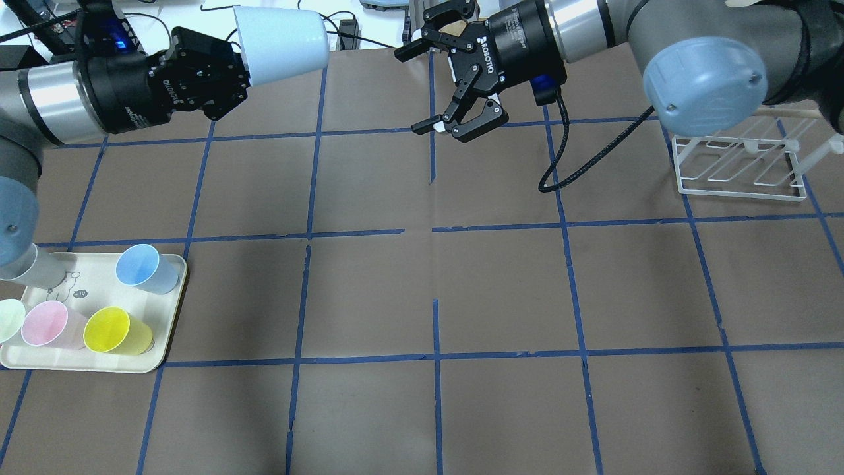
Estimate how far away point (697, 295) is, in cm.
80.4
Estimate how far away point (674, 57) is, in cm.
34.6
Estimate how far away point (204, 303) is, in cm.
84.6
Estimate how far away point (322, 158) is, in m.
0.970
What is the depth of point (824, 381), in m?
0.741
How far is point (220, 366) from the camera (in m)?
0.798
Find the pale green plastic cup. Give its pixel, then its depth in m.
(12, 315), 0.801 m
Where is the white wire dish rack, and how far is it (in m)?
(742, 165), 0.852 m
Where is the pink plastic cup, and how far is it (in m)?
(51, 324), 0.804 m
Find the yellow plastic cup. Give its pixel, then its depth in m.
(109, 329), 0.796 m
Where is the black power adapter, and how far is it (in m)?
(349, 32), 1.205 m
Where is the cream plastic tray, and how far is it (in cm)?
(158, 312), 84.1 cm
